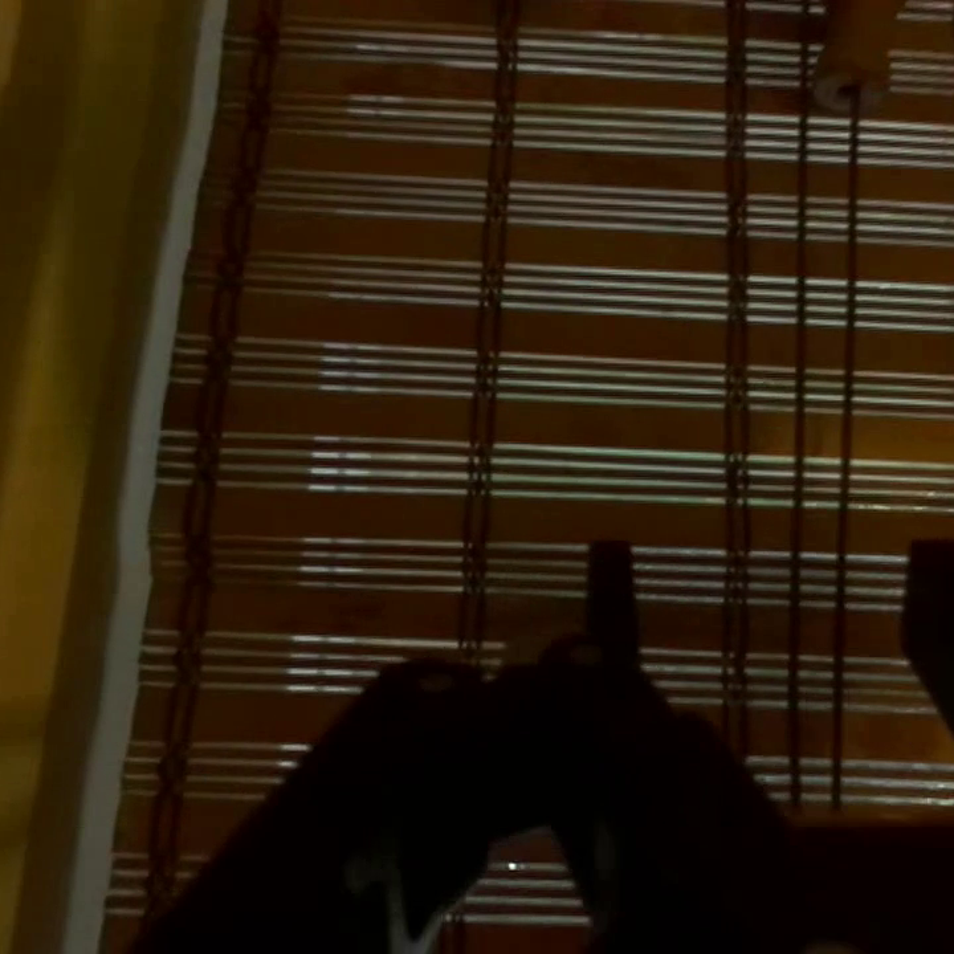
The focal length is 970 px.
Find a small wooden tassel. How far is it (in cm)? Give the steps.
Location: (855, 52)
Opposite edges: (821, 48), (889, 62)
Apparent span = √((889 - 821)² + (62 - 48)²) = 69 px
True span ≈ 1.5 cm
Distance from the camera = focal length × true span / apparent span = 970 × 1.5 / 69 = 21.1 cm
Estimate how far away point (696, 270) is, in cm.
19.9
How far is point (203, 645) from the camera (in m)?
0.178
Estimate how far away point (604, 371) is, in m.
0.193
